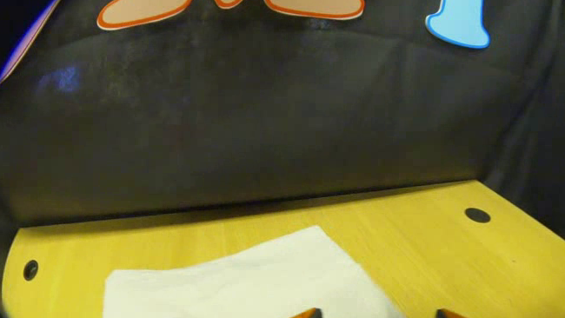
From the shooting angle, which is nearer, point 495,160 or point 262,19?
point 262,19

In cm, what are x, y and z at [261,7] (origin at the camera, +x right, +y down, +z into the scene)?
(-4.2, -19.2, 27.3)

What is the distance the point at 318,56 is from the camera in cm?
31.4

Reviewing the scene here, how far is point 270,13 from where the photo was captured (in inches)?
10.96

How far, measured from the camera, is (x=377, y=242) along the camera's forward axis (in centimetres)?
34.6

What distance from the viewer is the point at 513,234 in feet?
1.090

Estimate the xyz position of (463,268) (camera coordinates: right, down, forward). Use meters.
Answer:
(0.230, 0.163, 0.280)

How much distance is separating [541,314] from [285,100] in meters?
0.450

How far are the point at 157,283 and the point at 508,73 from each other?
65.3 centimetres

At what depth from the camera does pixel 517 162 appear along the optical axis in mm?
493

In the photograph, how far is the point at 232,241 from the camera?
366 mm

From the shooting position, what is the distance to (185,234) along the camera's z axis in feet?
1.255

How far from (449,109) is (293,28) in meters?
0.288

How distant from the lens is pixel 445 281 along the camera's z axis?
263 millimetres

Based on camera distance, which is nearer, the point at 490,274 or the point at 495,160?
the point at 490,274

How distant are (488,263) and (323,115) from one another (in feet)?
1.085
